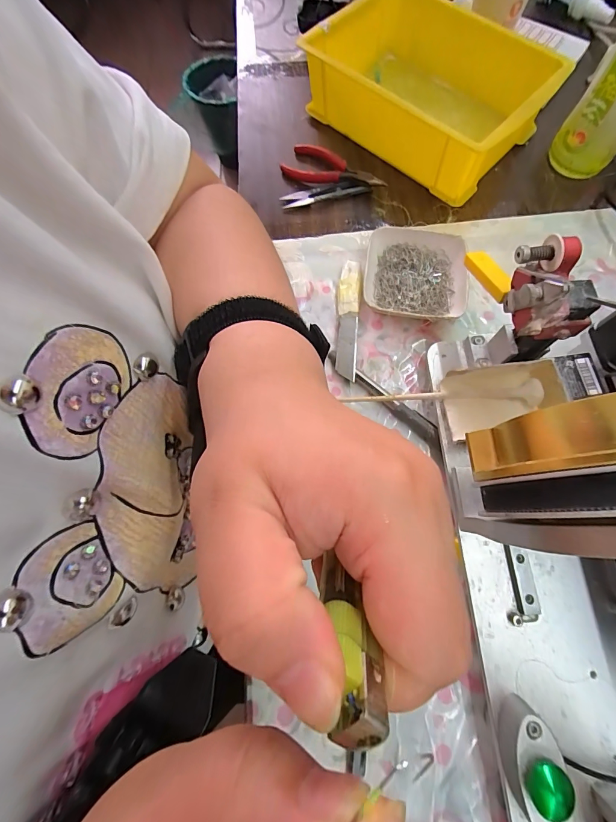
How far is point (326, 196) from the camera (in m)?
0.38
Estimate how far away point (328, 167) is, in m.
0.38
